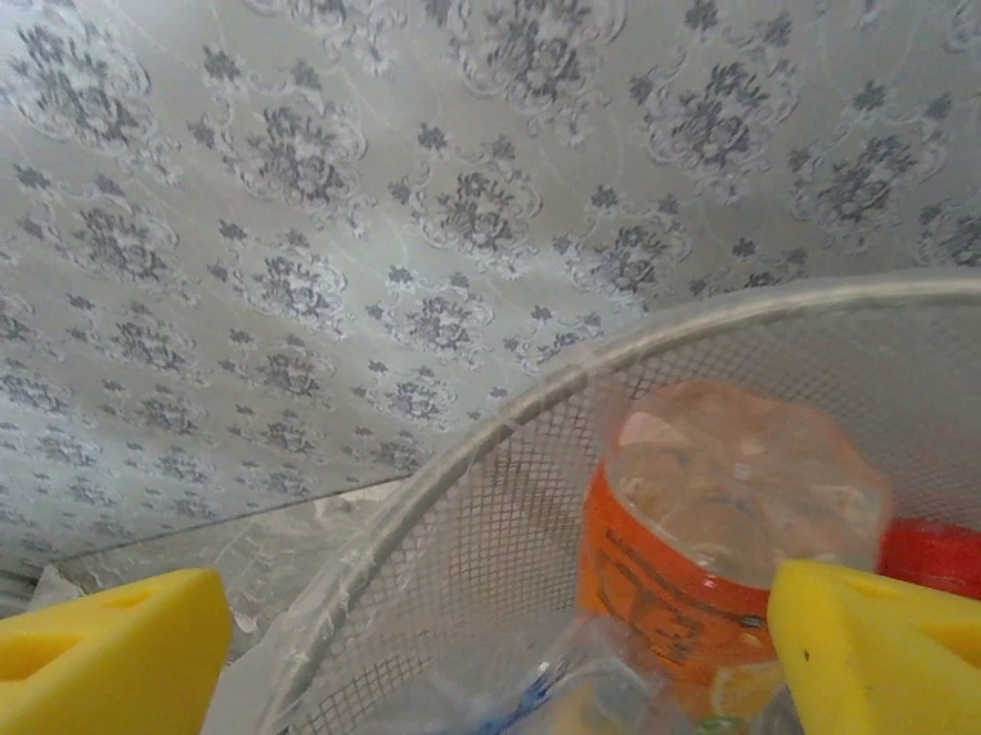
Q1. Setting something down next to the orange-labelled bottle near 698,536 but not between the orange-labelled bottle near 698,536 and the red cap near 934,556, which side of the orange-labelled bottle near 698,536 should it go, right or left?
A1. left

Q2. Which side edge of the image is the red cap near 934,556 close to, right or left?
A2. right

Q3. If the orange-labelled bottle near 698,536 must leave the photo by the nearest side, which way does it travel, right or left?
A3. right

